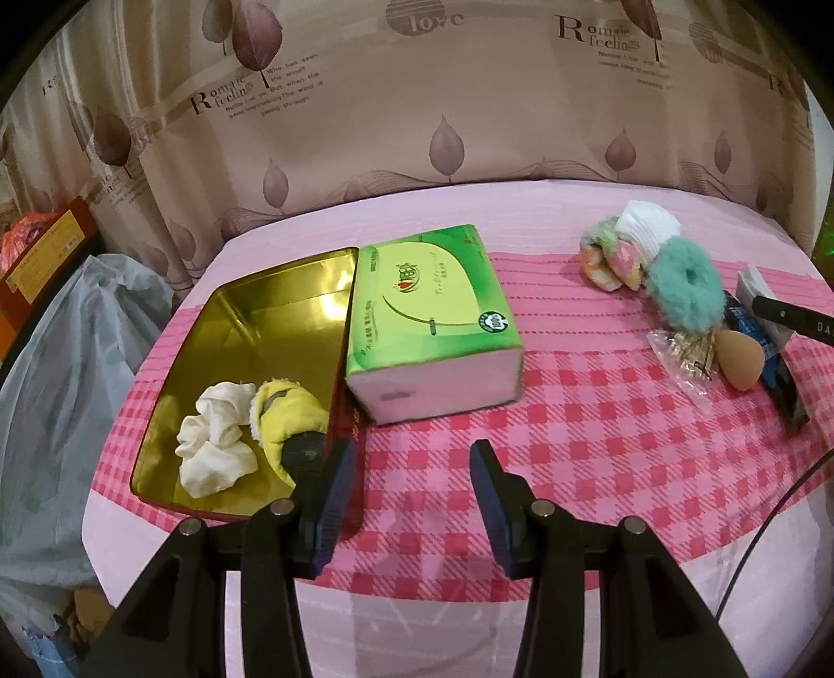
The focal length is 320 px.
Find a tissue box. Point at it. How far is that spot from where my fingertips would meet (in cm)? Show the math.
Where the fingertips would meet: at (410, 442), depth ≈ 13.1 cm
Tissue box: at (436, 344), depth ≈ 16.3 cm
Ahead = object depth - fingertip depth = 16.3 - 13.1 = 3.2 cm
Right of the fingertips ≈ 1.3 cm
Down from the fingertips ≈ -4.2 cm
Total distance = √(ahead² + right² + down²) = √(3.2² + 1.3² + (-4.2)²) = 5.4 cm
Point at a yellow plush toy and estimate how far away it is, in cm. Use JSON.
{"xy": [282, 410], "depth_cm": 18.9}
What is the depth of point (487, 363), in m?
0.166
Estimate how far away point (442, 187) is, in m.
0.439
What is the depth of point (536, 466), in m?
0.170
